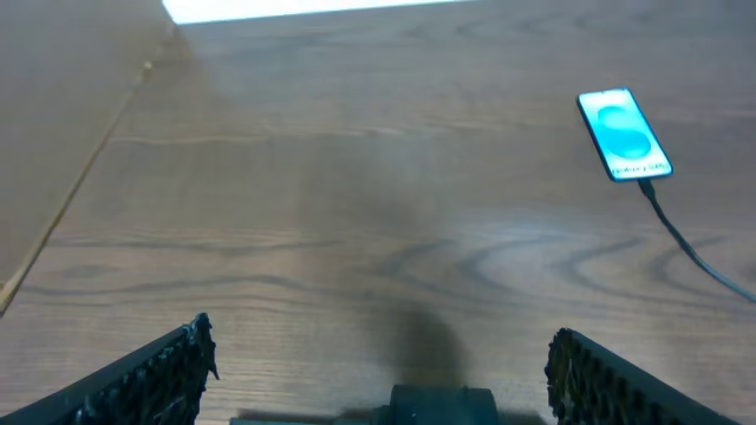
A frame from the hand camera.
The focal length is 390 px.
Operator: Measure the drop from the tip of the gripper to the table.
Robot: 13.0 inches
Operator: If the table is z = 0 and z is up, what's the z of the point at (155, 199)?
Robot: 0.0 inches
